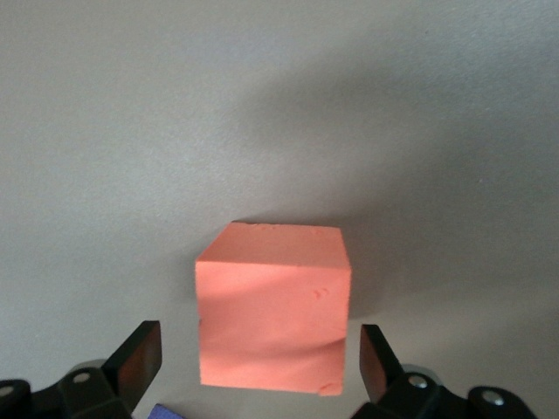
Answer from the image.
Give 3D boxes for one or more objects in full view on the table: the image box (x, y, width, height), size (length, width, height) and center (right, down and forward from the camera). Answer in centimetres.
1. pink foam cube: [196, 223, 155, 172], [6.0, 5.9, 6.1], [-0.1, 4.2, 16.7] cm

